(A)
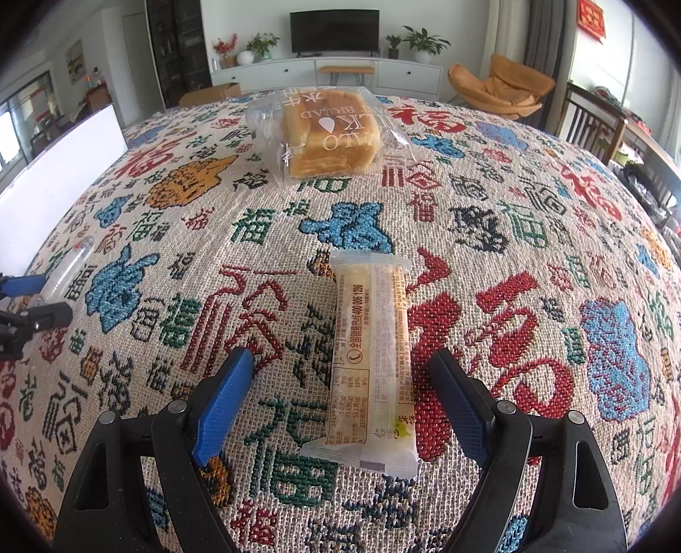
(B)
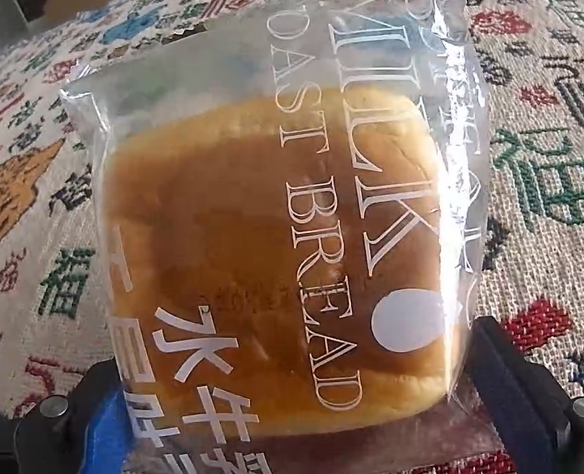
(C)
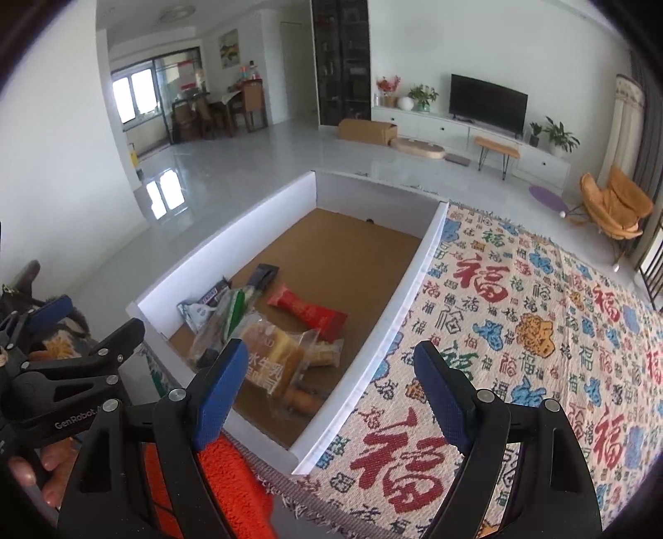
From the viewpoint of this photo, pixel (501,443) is 5.0 cm away.
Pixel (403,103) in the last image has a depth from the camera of 240.1 cm.
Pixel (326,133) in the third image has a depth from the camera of 299.1 cm.
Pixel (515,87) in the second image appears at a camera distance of 18.1 cm.
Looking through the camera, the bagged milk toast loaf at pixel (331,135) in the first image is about 17.8 cm away.
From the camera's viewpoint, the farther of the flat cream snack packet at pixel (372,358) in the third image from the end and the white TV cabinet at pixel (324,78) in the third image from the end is the white TV cabinet.
